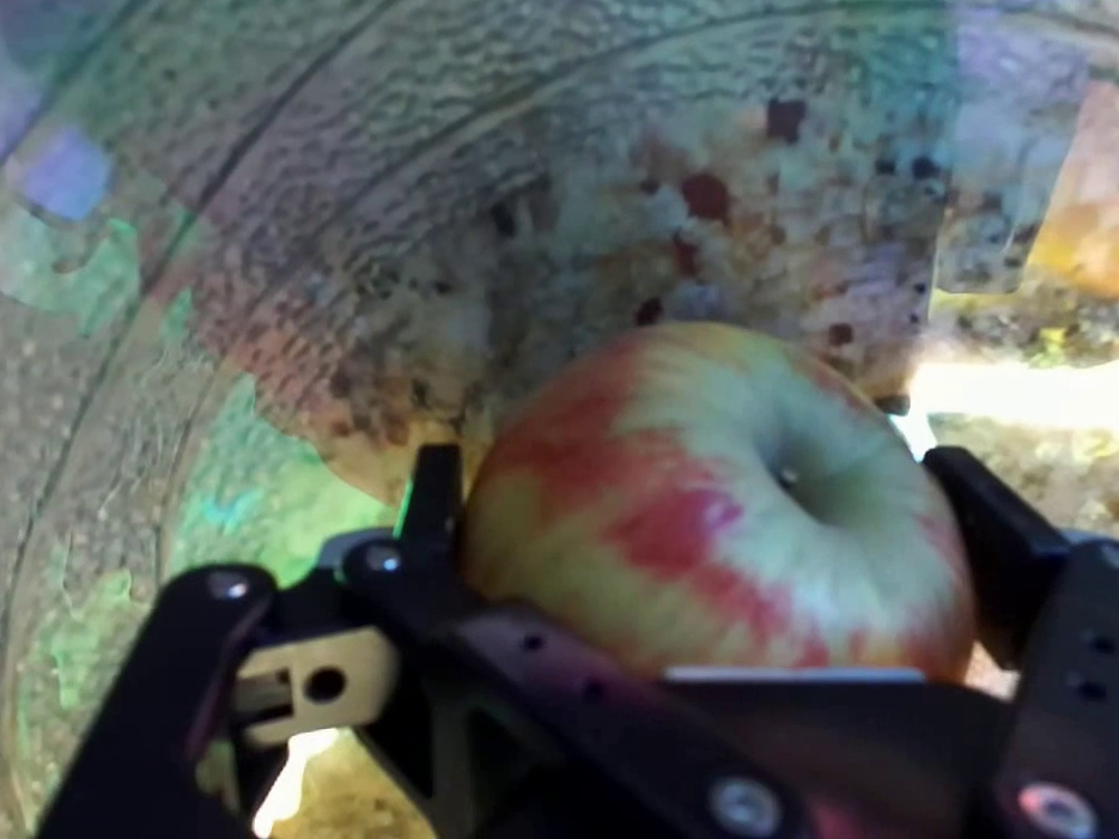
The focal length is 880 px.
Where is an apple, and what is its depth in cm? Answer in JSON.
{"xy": [706, 508], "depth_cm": 11.2}
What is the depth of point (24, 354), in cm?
12.0
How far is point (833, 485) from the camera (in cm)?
13.3
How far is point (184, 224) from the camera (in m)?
0.128
